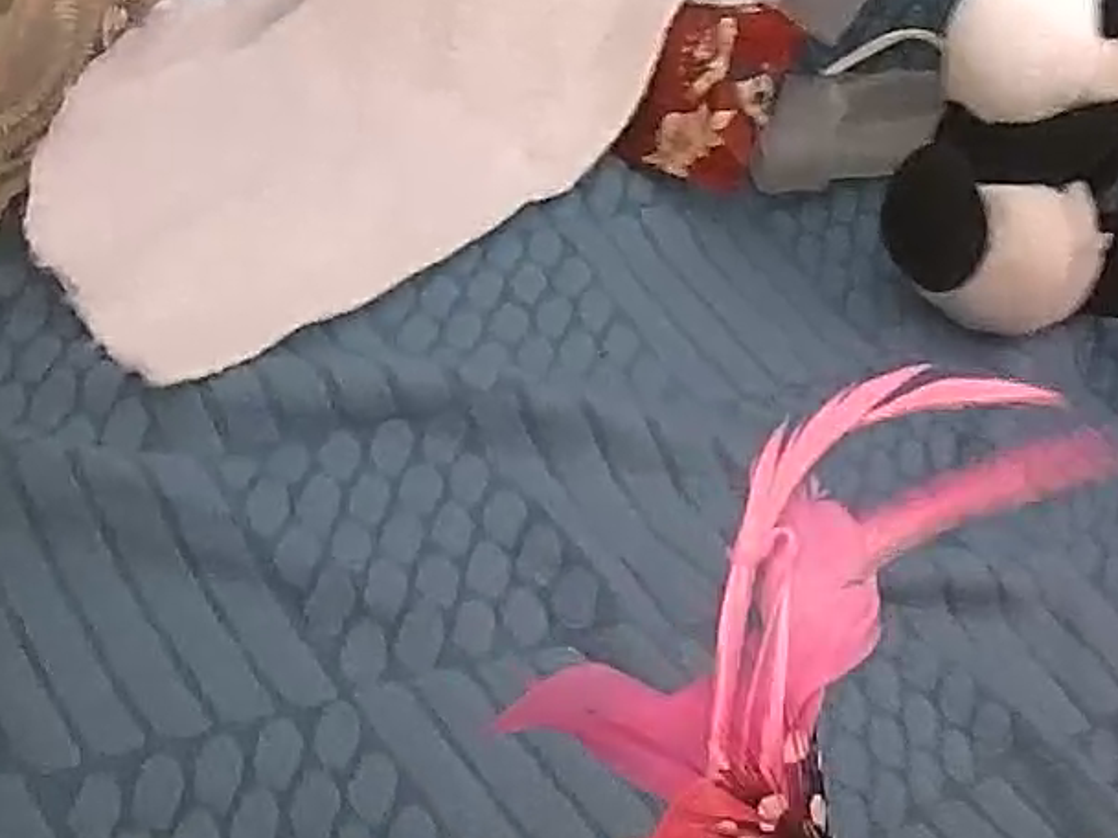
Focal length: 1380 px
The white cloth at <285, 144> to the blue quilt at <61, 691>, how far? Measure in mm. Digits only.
146
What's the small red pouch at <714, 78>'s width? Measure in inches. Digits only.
1.2
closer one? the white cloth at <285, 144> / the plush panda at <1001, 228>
white cloth
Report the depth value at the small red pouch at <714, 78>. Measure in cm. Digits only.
33.2
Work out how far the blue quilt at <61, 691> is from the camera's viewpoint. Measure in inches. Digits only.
8.4
